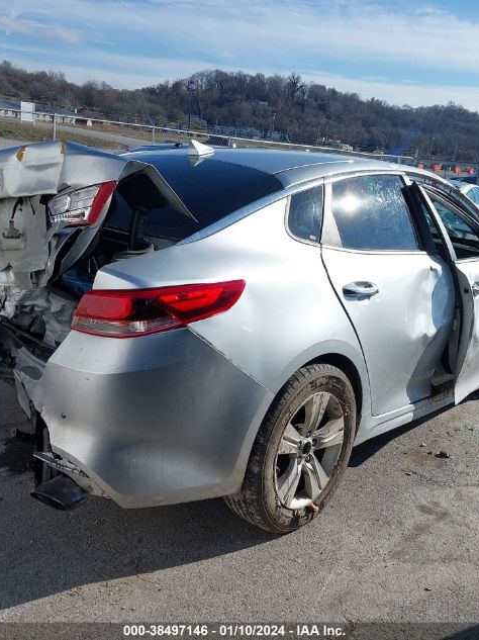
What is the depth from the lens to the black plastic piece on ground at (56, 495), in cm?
281.2
